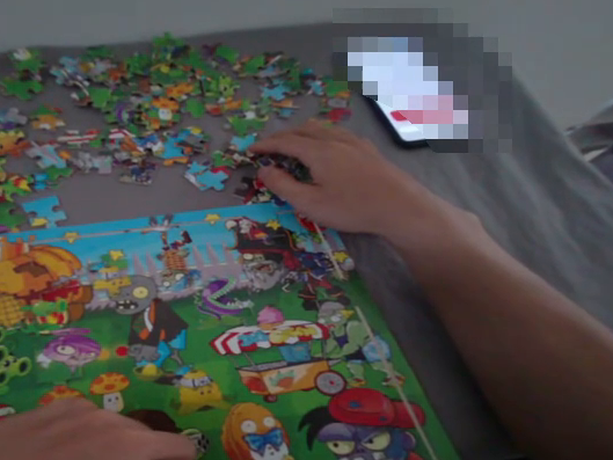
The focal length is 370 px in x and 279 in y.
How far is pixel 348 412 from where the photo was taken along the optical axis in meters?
0.22

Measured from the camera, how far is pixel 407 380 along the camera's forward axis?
0.809 ft

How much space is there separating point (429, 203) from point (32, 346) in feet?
0.89

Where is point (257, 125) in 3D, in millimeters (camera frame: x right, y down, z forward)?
(-47, -121, 361)

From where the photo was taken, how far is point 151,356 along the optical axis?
0.20 m

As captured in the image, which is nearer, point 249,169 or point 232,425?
point 232,425

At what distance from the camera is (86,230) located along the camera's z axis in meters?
0.25

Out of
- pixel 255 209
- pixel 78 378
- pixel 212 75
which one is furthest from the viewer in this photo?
pixel 212 75

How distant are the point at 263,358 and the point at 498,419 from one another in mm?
144

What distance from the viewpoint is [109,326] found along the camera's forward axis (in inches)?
8.15

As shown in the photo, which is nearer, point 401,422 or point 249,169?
point 401,422

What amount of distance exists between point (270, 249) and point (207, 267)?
52 millimetres

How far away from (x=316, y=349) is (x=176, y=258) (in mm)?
127

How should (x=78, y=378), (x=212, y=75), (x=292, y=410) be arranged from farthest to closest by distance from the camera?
(x=212, y=75) → (x=292, y=410) → (x=78, y=378)

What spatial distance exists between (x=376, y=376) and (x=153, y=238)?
0.641 feet

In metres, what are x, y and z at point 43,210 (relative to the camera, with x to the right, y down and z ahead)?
(-0.194, -0.024, 0.248)

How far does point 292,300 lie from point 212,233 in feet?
0.29

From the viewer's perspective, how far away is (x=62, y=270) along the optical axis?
0.718 ft

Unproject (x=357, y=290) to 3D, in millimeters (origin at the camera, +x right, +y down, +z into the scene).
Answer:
(35, 58, 283)

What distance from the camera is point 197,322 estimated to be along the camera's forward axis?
0.23 m

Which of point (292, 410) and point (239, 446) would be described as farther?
point (292, 410)

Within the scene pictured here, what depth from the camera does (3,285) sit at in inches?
7.85

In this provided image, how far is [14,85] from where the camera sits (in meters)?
0.30
